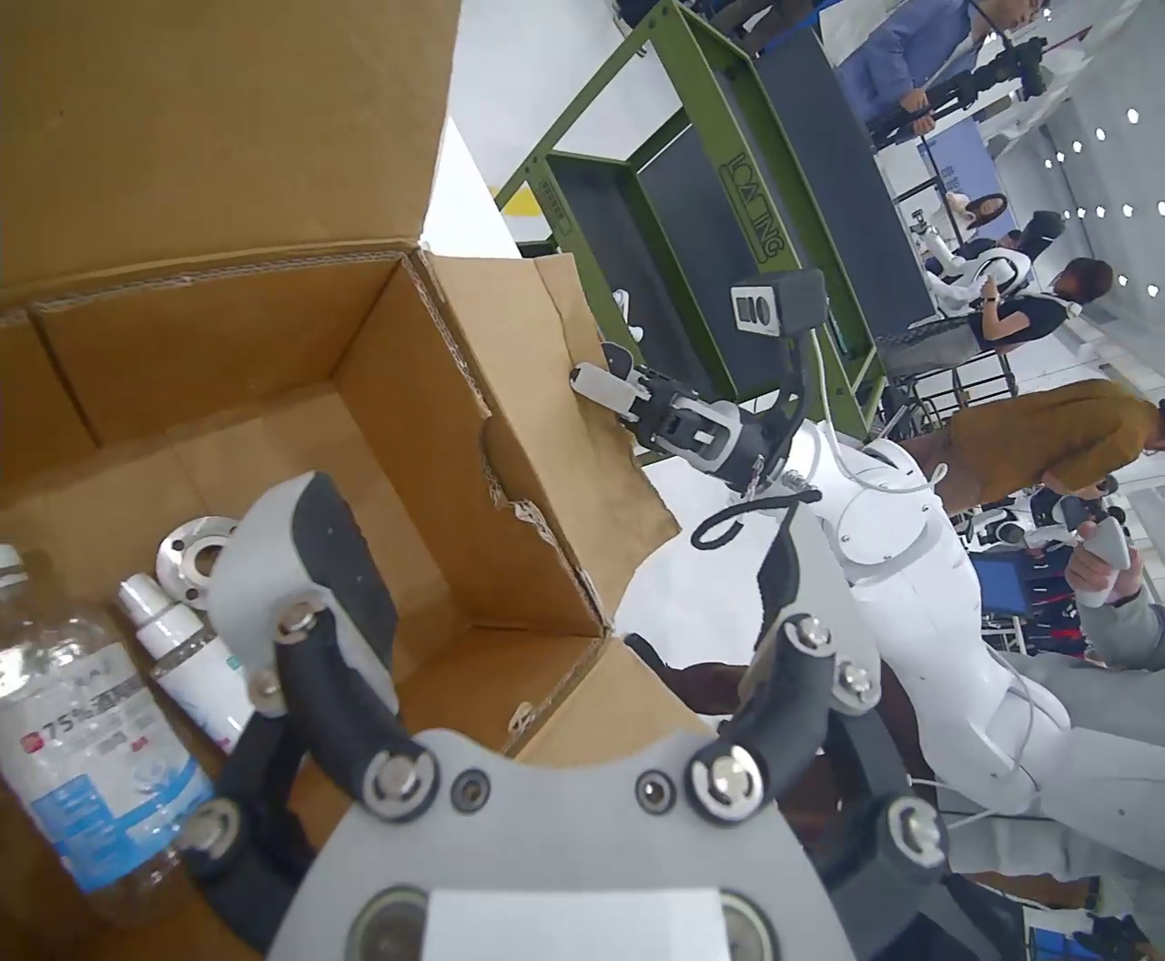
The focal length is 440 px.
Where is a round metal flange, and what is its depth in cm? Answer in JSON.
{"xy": [187, 551], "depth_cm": 23.4}
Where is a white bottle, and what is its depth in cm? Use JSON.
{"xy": [196, 669], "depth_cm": 21.4}
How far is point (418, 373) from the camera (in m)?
0.254
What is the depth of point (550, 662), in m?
0.246
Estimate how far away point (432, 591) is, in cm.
34.3
